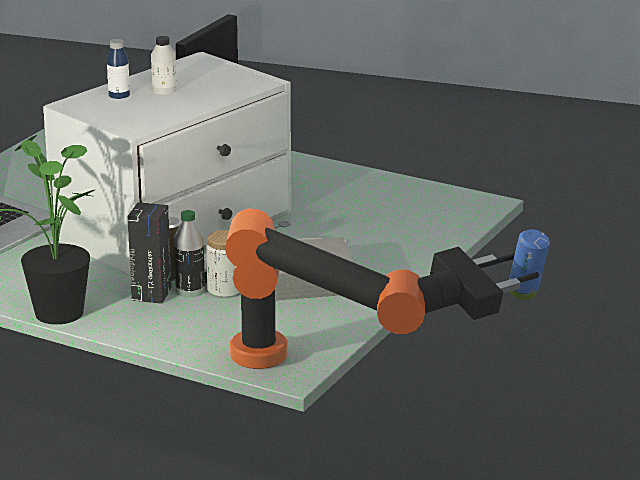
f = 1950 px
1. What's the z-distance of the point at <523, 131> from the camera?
7.22 m, roughly.
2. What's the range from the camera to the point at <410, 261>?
The camera is 4.35 m from the point at <410, 261>.
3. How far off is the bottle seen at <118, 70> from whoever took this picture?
Approximately 4.34 m.
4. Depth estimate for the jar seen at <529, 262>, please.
The depth is 3.79 m.
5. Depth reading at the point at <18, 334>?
Roughly 5.80 m.
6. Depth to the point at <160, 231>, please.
Depth: 4.11 m.
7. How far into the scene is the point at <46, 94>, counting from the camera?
7.57 m from the camera.
